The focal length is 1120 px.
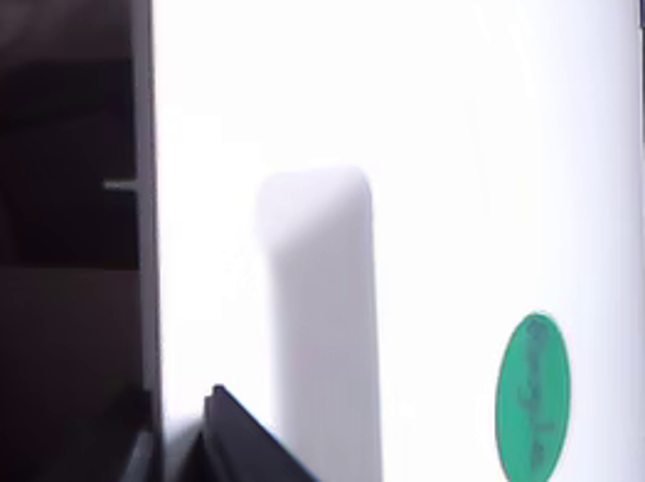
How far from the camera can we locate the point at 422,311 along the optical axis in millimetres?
209

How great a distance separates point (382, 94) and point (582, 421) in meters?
0.11

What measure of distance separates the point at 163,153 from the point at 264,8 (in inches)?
2.32

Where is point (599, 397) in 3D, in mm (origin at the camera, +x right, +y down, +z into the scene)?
(62, 36, 272)

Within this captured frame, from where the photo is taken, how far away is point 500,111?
22.7 cm

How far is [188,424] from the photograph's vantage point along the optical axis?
0.391ft

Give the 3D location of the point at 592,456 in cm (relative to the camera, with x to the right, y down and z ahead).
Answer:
(6.0, 4.9, 27.0)

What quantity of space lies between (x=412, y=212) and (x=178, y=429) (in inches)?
3.72

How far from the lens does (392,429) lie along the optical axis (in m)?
0.20

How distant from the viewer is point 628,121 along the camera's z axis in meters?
0.28

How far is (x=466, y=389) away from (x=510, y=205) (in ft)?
0.12

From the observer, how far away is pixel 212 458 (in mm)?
112

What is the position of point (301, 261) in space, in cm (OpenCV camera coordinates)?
(-0.3, 0.3, 17.9)

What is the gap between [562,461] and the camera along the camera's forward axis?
0.849ft

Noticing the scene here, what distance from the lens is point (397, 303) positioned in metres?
0.20

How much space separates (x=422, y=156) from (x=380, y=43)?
0.075ft

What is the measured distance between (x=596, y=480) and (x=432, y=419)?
0.07 m

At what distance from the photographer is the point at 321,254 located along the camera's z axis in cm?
18.3
